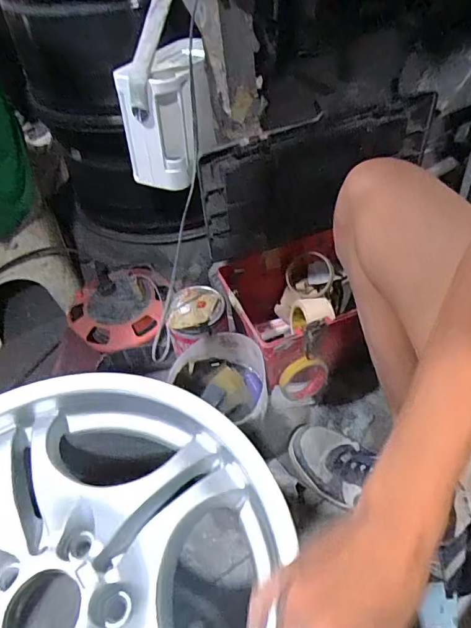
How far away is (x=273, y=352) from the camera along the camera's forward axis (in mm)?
656

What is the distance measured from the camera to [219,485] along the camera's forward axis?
0.445 metres

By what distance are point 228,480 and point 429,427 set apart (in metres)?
0.225

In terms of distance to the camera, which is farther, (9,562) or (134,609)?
(9,562)

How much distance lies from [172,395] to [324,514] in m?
0.304

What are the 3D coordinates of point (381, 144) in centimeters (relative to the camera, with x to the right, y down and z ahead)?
(25.1, -29.1, 75.5)

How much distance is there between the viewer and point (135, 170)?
0.675 metres

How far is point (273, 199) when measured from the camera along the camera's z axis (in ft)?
2.431

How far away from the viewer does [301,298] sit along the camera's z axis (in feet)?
2.604

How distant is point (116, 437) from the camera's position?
1.827ft

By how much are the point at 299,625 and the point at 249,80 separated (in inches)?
24.76

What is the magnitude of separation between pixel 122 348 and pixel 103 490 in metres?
0.337

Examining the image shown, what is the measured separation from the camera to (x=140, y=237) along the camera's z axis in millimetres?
1049

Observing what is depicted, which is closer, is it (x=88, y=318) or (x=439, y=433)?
(x=439, y=433)

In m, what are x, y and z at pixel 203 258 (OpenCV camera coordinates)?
(-0.078, -0.135, 1.072)

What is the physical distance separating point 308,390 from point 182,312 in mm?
258

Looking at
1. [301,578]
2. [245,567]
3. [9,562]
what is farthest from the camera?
[245,567]

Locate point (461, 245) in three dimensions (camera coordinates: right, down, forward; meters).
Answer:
(0.211, -0.064, 0.410)

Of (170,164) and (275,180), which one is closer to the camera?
(170,164)

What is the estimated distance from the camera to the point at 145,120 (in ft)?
1.988

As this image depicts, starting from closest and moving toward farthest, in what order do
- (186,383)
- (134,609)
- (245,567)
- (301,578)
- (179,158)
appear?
(301,578), (134,609), (245,567), (179,158), (186,383)

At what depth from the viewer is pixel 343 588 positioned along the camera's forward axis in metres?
0.282

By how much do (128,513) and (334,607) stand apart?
23.4 cm
